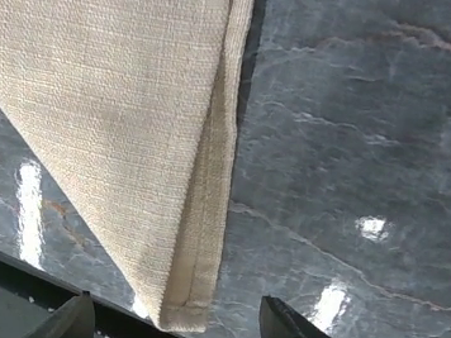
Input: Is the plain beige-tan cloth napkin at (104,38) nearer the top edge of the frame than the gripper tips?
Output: Yes.
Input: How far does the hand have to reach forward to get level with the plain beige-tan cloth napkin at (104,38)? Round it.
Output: 6 cm.
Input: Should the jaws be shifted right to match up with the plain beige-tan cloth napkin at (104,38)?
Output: No.
